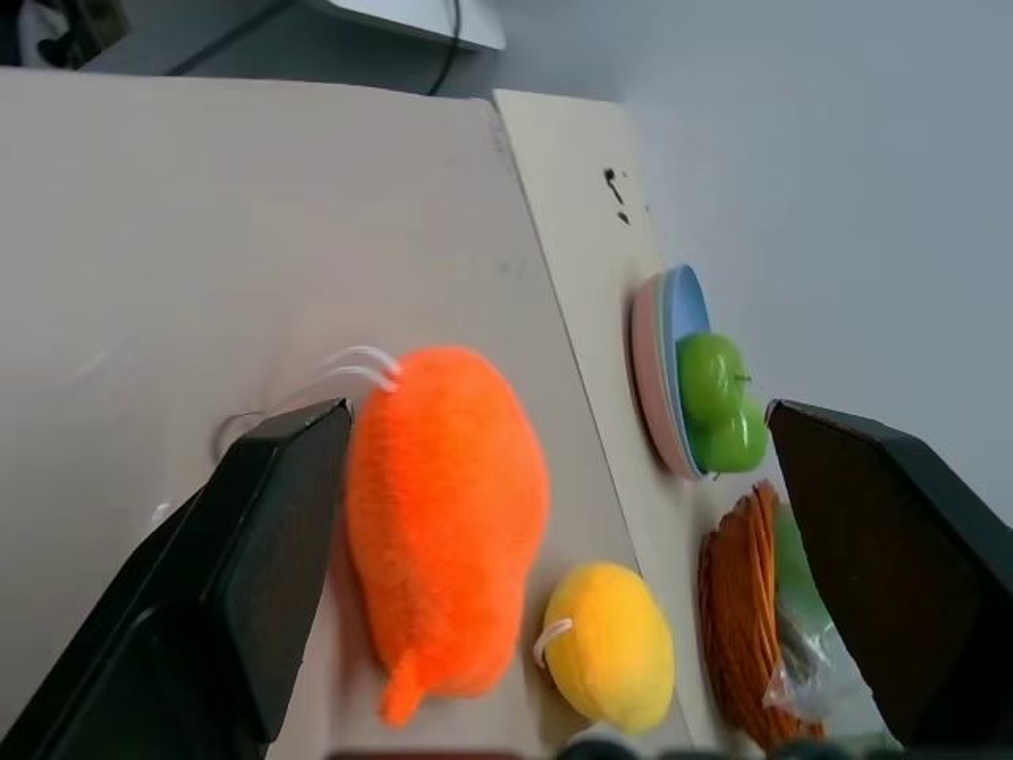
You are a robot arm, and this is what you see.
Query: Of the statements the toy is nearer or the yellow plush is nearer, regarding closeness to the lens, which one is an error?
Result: the yellow plush is nearer
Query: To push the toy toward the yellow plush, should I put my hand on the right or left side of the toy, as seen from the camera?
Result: left
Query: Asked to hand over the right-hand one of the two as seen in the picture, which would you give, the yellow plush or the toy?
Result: the yellow plush
